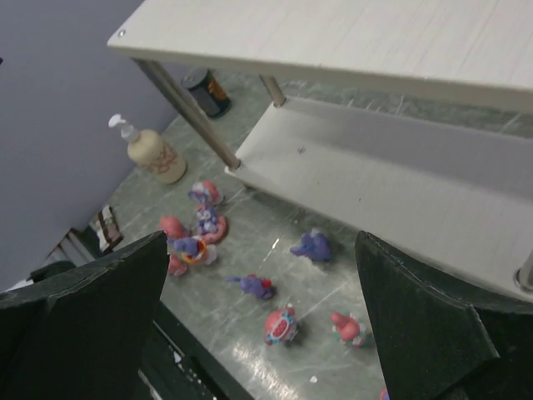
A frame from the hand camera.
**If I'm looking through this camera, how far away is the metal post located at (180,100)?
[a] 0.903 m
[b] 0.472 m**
[b] 0.472 m

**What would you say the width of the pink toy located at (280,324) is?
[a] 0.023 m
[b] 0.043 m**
[b] 0.043 m

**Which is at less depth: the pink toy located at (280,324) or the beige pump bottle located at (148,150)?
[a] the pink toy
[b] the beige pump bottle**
[a] the pink toy

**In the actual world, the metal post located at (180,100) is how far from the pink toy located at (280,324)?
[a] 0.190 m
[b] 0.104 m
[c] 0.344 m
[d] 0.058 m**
[c] 0.344 m

